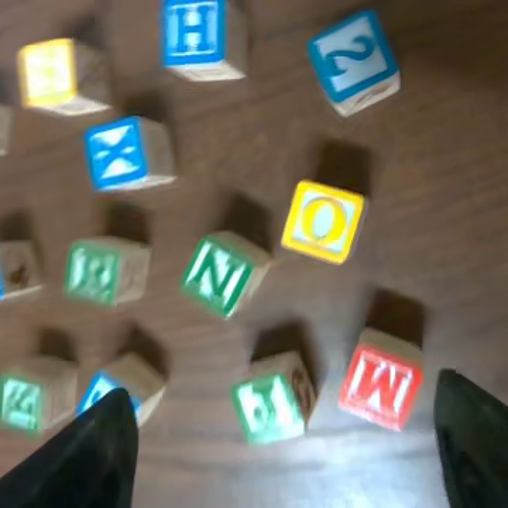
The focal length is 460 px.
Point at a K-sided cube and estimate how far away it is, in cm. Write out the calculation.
Location: (352, 57)
Opposite edges: (321, 81), (389, 46)
Size in pixels = √((389 − 321)² + (81 − 46)²) = 76 px
Physical size ≈ 3.0 cm
Distance = focal length × physical size ÷ size in pixels = 460 × 3.0 ÷ 76 = 18.2 cm
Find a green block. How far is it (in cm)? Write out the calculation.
Location: (267, 404)
Opposite edges: (259, 378), (277, 441)
Size in pixels = √((277 − 259)² + (441 − 378)²) = 66 px
Physical size ≈ 3.0 cm
Distance = focal length × physical size ÷ size in pixels = 460 × 3.0 ÷ 66 = 20.9 cm
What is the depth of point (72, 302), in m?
0.28
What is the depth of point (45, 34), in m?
0.26
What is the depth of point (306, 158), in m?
0.23
